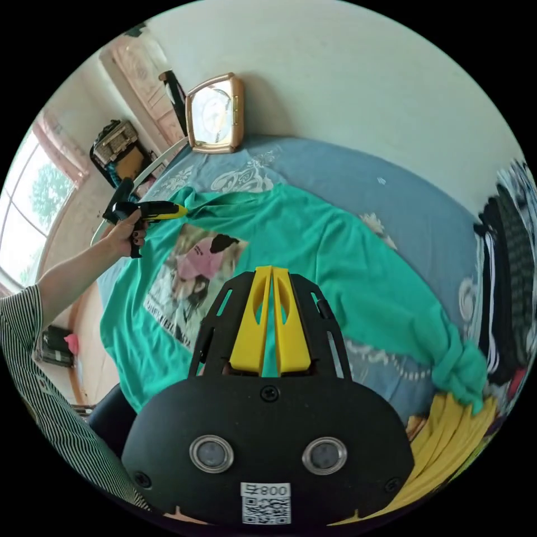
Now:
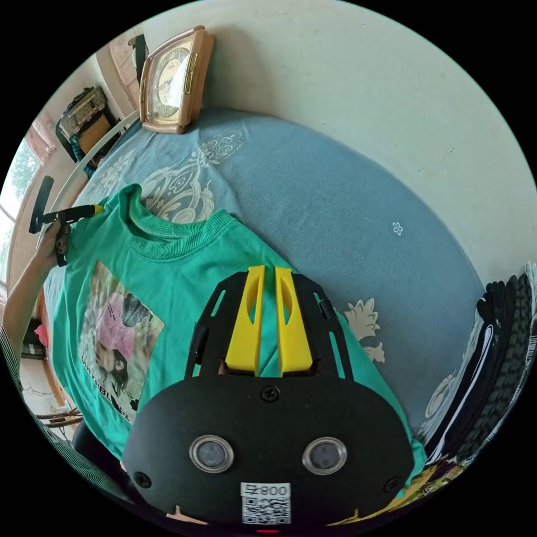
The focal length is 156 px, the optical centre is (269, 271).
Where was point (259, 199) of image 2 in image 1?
[299, 178]
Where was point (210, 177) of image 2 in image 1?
[266, 172]
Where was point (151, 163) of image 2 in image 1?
[216, 170]
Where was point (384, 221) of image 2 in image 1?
[372, 179]
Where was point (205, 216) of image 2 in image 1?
[269, 188]
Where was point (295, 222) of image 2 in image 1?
[320, 185]
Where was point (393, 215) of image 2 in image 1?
[378, 175]
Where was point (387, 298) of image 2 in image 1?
[383, 212]
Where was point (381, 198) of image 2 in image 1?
[369, 169]
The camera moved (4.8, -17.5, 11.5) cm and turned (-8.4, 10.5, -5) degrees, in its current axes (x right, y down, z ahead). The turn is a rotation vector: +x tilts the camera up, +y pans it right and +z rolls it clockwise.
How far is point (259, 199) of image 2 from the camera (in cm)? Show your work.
Match in image 1: (299, 178)
Lens distortion: too large to triangulate
Depth by eye: about 19.7 cm
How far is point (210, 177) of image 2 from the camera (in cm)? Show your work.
Match in image 1: (266, 172)
Lens distortion: too large to triangulate
Depth by eye: about 21.2 cm
